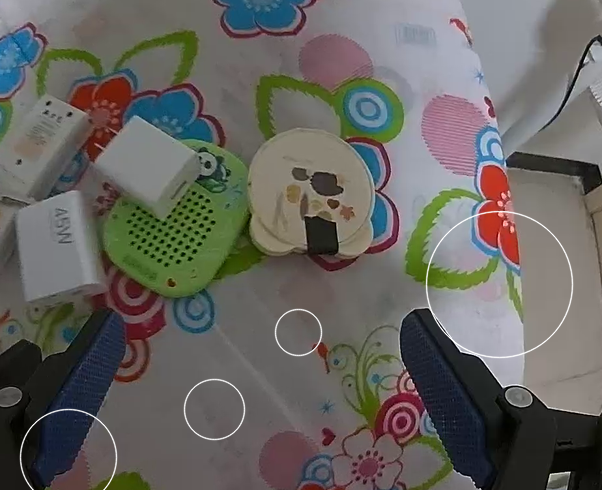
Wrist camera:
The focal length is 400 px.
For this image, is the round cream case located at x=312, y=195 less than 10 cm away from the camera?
no
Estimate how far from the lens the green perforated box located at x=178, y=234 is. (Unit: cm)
21.5 cm.
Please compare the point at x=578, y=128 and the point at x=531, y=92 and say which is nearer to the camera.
the point at x=531, y=92
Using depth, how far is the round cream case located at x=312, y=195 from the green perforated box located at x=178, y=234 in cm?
7.8 cm or so.
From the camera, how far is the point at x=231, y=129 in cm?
24.3 cm.
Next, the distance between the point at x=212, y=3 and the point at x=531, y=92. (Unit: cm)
About 74.3 cm apart.
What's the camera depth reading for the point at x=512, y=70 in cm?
It's about 66.8 cm away.
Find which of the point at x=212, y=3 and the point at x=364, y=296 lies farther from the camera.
The point at x=212, y=3.
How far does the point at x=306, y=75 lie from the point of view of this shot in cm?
About 25.9 cm from the camera.
